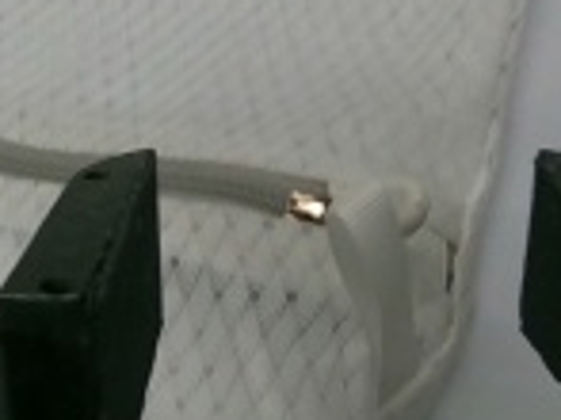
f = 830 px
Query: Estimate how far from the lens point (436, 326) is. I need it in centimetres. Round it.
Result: 15 centimetres
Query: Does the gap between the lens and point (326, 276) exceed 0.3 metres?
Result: nope
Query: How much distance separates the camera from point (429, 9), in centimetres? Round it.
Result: 20 centimetres
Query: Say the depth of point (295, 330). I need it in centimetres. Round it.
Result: 15 centimetres
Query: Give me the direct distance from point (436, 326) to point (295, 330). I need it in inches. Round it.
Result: 1 inch
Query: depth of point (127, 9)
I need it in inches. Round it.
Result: 8 inches
